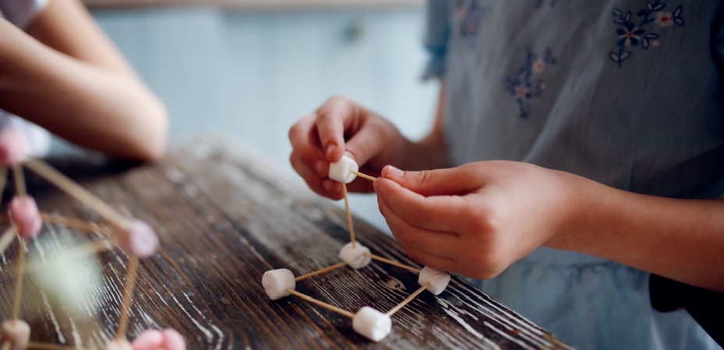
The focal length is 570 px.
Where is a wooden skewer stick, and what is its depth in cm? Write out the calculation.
Pixel: (76, 191)
Edge pixels: (27, 159), (127, 225)
Span in the image = √((127 − 27)² + (225 − 159)²) = 120 px
Physical span ≈ 5.0 cm
Distance from the camera = focal length × physical span / span in the image = 570 × 5.0 / 120 = 23.8 cm
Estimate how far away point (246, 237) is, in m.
0.213
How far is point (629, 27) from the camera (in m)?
0.197
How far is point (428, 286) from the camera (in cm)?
17.4
